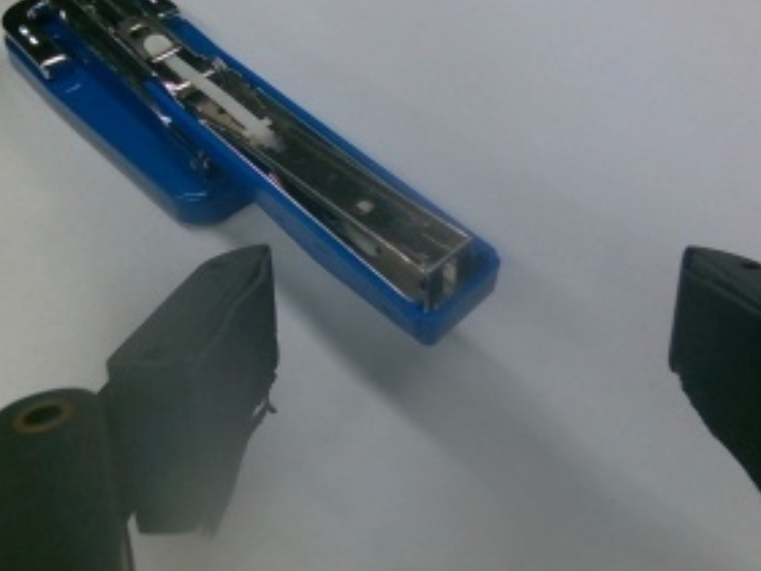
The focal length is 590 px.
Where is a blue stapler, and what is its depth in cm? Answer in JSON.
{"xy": [218, 145], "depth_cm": 15.3}
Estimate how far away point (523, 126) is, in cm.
20.5
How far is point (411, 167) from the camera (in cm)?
19.2
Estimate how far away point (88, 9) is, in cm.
19.6
